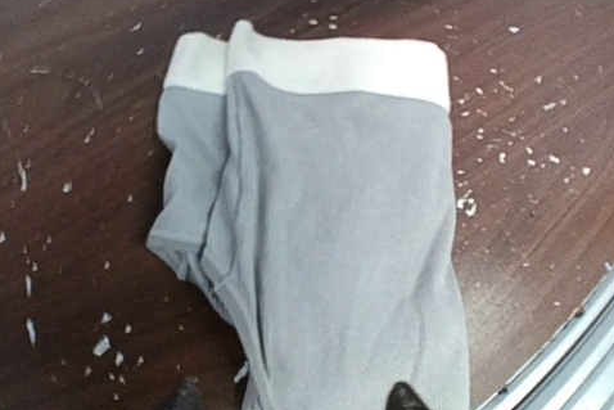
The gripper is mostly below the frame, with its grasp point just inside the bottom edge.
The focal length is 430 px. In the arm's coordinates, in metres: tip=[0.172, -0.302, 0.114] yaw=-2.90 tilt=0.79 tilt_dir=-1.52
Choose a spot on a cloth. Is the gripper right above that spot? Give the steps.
Cloth: pixel (307, 216)
Where the gripper would land: (256, 366)
Error right in the image ≈ 0.024 m
Error up in the image ≈ 0.070 m
Image right, in the arm's axes = (cos(yaw), sin(yaw)) = (cos(-2.90), sin(-2.90)) = (-0.971, -0.239)
Image up, in the arm's axes = (-sin(yaw), cos(yaw)) = (0.239, -0.971)
Move = error right × image right + error up × image up = 0.024 × (-0.971, -0.239) + 0.070 × (0.239, -0.971) = (-0.007, -0.074) m
New position = tip + move = (0.172, -0.302) + (-0.007, -0.074) = (0.165, -0.376) m
Distance to move = √((-0.007)² + (-0.074)²) = 0.074 m
Lined up (within 0.02 m)? 0.074 ≥ 0.02, so no
